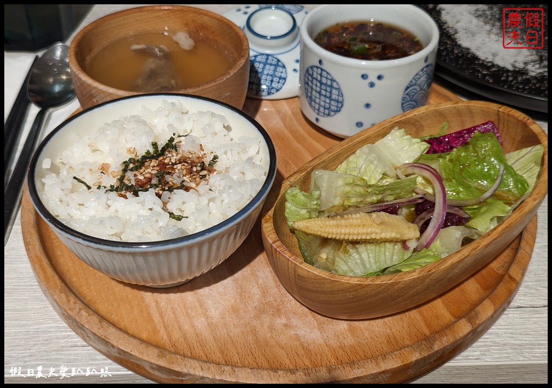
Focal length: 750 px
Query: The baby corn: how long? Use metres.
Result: 0.065 m
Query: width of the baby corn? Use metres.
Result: 0.014 m
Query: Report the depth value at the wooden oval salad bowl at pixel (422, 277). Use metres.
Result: 0.359 m
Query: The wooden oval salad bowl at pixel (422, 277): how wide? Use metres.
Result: 0.092 m
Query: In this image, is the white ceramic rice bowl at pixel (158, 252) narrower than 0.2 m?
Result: yes
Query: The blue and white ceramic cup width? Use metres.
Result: 0.080 m
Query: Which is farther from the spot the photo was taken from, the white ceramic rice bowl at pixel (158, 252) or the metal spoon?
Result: the metal spoon
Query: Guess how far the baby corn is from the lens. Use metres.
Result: 0.383 m
